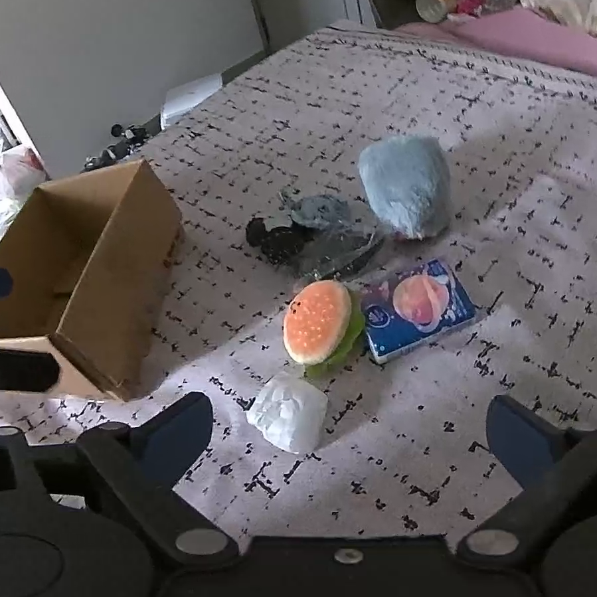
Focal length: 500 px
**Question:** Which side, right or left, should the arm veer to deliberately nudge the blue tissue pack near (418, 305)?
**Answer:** right

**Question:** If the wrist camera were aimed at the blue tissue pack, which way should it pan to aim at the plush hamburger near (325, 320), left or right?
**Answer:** left

